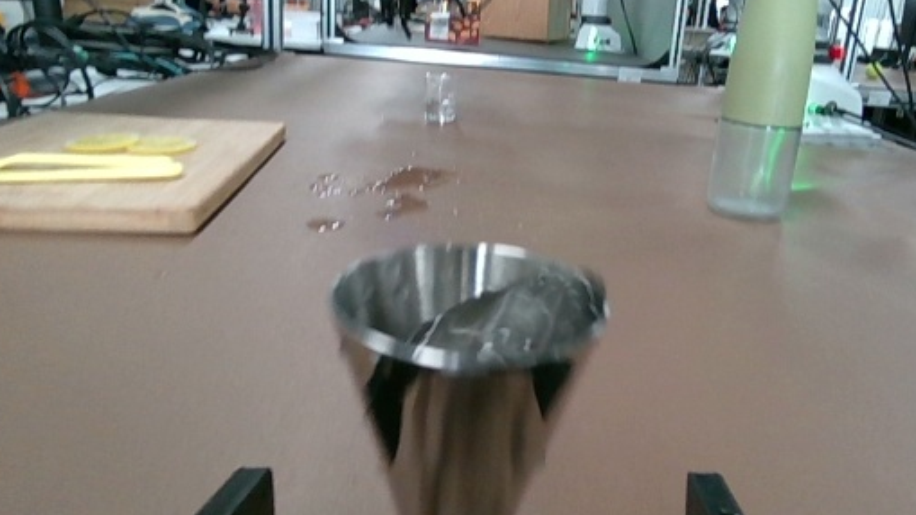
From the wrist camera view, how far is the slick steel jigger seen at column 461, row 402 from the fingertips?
5.6 cm.
